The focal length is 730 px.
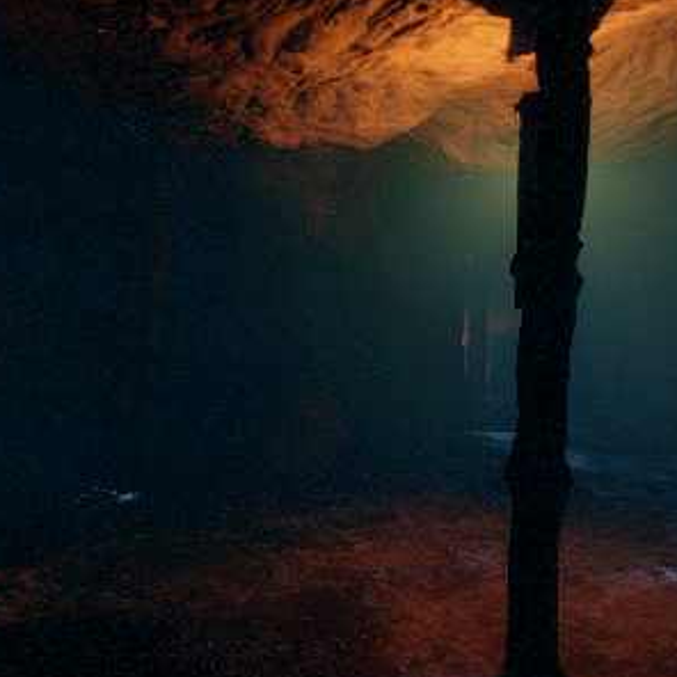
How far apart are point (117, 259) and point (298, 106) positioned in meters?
3.34

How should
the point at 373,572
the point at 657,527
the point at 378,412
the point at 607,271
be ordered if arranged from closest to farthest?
the point at 373,572, the point at 657,527, the point at 378,412, the point at 607,271

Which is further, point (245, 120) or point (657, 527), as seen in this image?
point (657, 527)

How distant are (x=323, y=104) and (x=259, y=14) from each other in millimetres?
2637

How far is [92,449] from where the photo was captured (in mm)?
9961

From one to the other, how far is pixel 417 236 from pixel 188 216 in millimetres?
5033

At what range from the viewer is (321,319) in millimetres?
13583

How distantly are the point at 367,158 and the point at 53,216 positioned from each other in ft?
14.9

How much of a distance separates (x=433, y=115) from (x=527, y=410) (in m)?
4.89

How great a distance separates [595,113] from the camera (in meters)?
8.45

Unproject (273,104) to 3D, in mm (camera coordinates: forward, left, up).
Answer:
(7128, 661, 2331)

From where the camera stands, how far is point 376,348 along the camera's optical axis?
13632mm

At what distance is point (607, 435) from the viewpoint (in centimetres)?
1634

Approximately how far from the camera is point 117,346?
9297mm

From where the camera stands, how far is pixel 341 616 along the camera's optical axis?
600 cm

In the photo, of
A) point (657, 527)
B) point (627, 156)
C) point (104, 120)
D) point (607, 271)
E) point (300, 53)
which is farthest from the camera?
point (607, 271)

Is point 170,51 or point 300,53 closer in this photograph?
point 170,51

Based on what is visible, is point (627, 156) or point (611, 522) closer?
point (611, 522)

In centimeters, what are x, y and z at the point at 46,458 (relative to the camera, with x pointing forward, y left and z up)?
(988, 401, -163)

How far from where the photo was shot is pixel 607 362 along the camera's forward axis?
965 inches

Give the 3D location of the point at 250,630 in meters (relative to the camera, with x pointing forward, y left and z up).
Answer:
(5.62, 0.68, -2.20)

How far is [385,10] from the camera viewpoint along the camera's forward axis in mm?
5709

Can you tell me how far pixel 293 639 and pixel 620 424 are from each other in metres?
14.1
